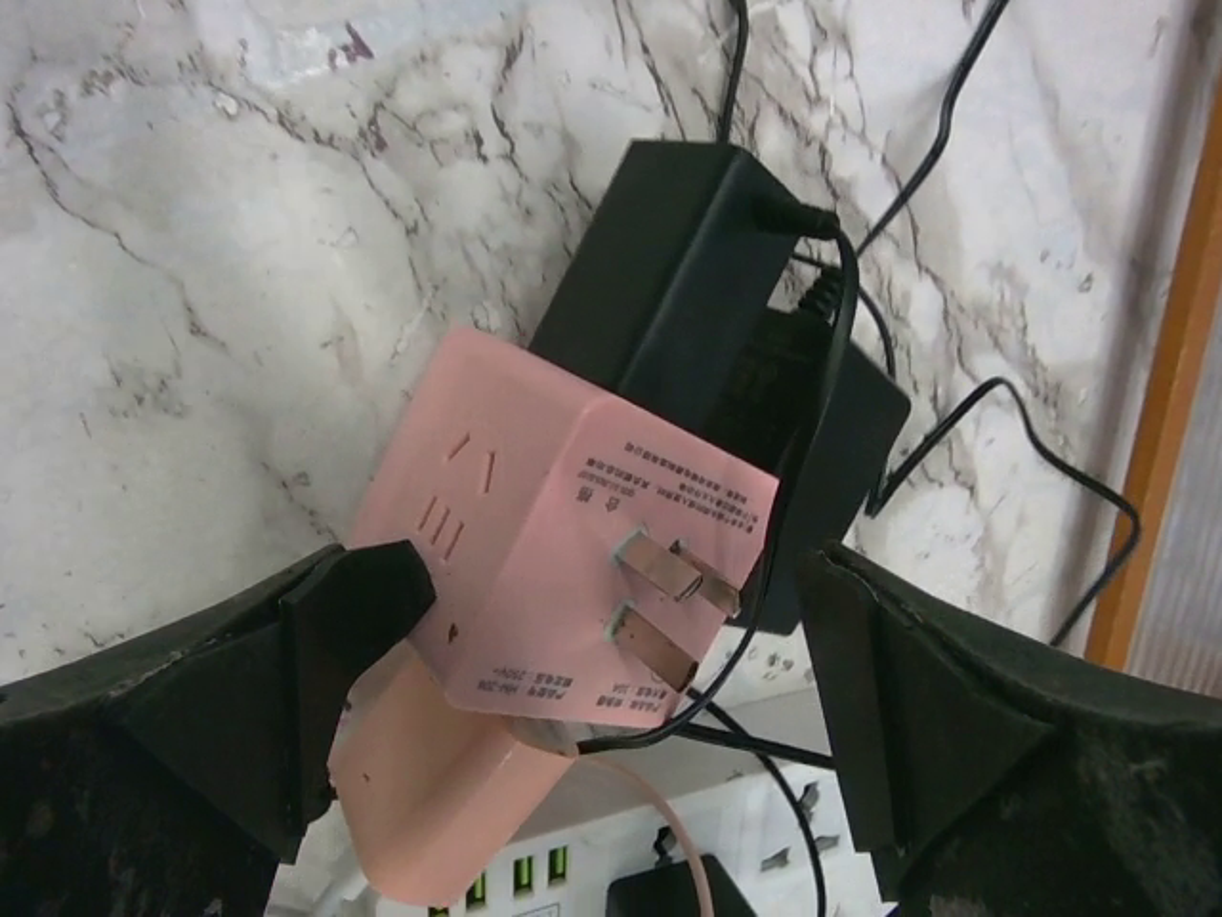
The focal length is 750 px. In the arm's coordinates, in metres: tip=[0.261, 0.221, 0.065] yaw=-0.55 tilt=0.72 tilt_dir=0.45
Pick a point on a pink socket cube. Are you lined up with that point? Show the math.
Pink socket cube: at (554, 516)
Spot straight below the gripper: (587, 562)
Gap right in the picture ≈ -0.014 m
Gap up in the picture ≈ 0.019 m
Picture right, in the arm's axes = (cos(yaw), sin(yaw)) = (cos(-0.55), sin(-0.55)) = (0.853, -0.523)
Picture up, in the arm's axes = (-sin(yaw), cos(yaw)) = (0.523, 0.853)
Move = gap right × picture right + gap up × picture up = -0.014 × (0.853, -0.523) + 0.019 × (0.523, 0.853) = (-0.002, 0.024) m
Goal = tip + move = (0.261, 0.221) + (-0.002, 0.024) = (0.259, 0.245) m
Length of the move = √((-0.002)² + 0.024²) = 0.024 m
Lined up (within 0.02 m)? 0.024 ≥ 0.02, so no
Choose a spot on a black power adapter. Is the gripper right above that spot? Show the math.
Black power adapter: at (707, 325)
Spot straight below the gripper: (587, 562)
Gap right in the picture ≈ 0.025 m
Gap up in the picture ≈ 0.046 m
Picture right, in the arm's axes = (cos(yaw), sin(yaw)) = (cos(-0.55), sin(-0.55)) = (0.853, -0.523)
Picture up, in the arm's axes = (-sin(yaw), cos(yaw)) = (0.523, 0.853)
Move = gap right × picture right + gap up × picture up = 0.025 × (0.853, -0.523) + 0.046 × (0.523, 0.853) = (0.045, 0.026) m
Goal = tip + move = (0.261, 0.221) + (0.045, 0.026) = (0.306, 0.247) m
Length of the move = √(0.045² + 0.026²) = 0.052 m
Lined up (within 0.02 m)? 0.052 ≥ 0.02, so no
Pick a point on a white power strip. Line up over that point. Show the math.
White power strip: at (741, 837)
Spot straight below the gripper: (587, 562)
Gap right in the picture ≈ 0.055 m
Gap up in the picture ≈ -0.109 m
Picture right, in the arm's axes = (cos(yaw), sin(yaw)) = (cos(-0.55), sin(-0.55)) = (0.853, -0.523)
Picture up, in the arm's axes = (-sin(yaw), cos(yaw)) = (0.523, 0.853)
Move = gap right × picture right + gap up × picture up = 0.055 × (0.853, -0.523) + (-0.109) × (0.523, 0.853) = (-0.010, -0.122) m
Goal = tip + move = (0.261, 0.221) + (-0.010, -0.122) = (0.251, 0.099) m
Length of the move = √((-0.010)² + (-0.122)²) = 0.122 m
Lined up before moving (within 0.02 m)? 0.122 ≥ 0.02, so no
